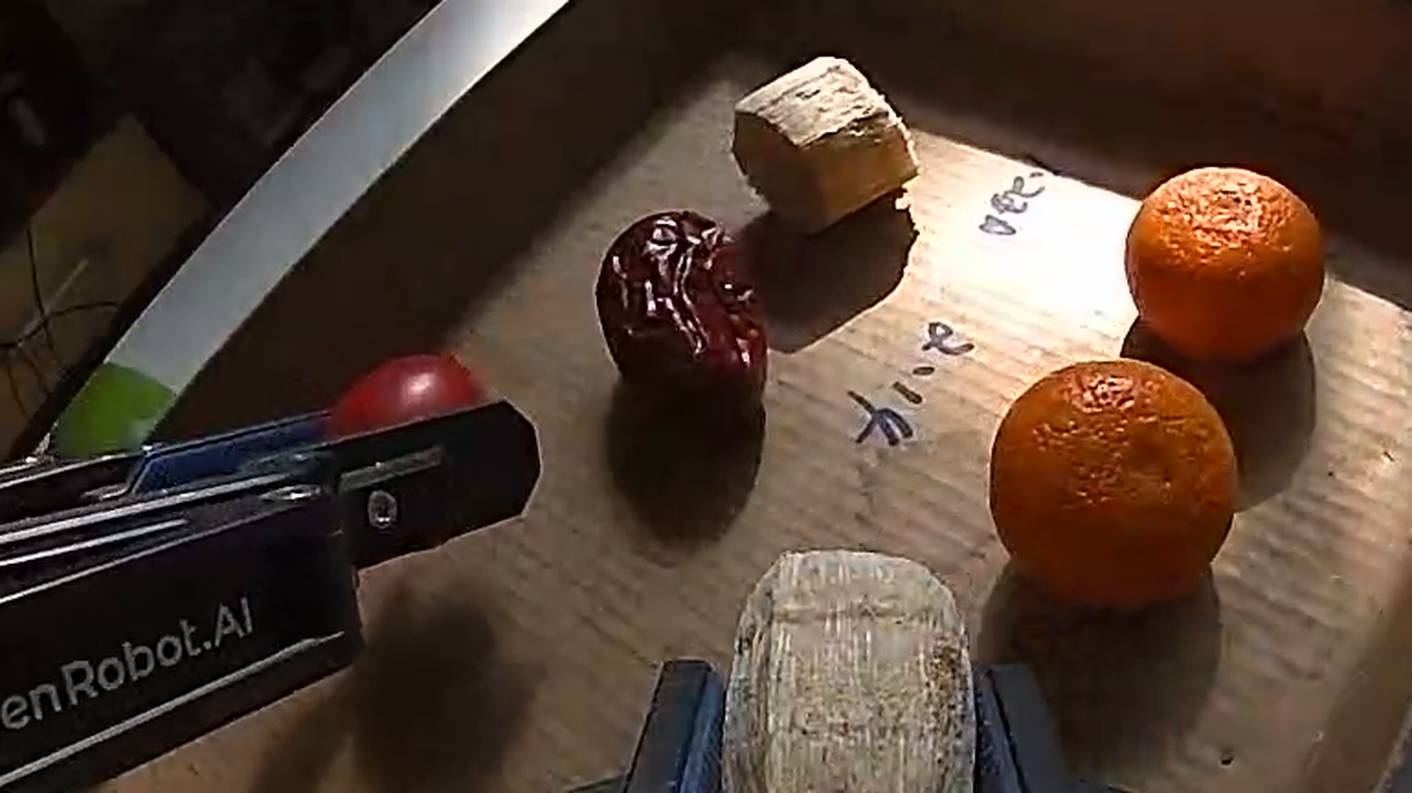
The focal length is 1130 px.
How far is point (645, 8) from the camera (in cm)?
25.3
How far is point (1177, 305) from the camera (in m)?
0.172
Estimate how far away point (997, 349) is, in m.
0.196
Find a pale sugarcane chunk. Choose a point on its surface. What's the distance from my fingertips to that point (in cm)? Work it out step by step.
Where the fingertips would meet: at (844, 711), depth ≈ 12.9 cm
Pale sugarcane chunk: at (845, 742), depth ≈ 10.9 cm
Ahead = object depth - fingertip depth = 10.9 - 12.9 = -2.0 cm
Right of the fingertips ≈ 0.0 cm
Down from the fingertips ≈ -0.2 cm
Straight-line distance = sqrt(ahead^2 + right^2 + down^2) = sqrt((-2.0)^2 + 0.0^2 + (-0.2)^2) = 2.0 cm
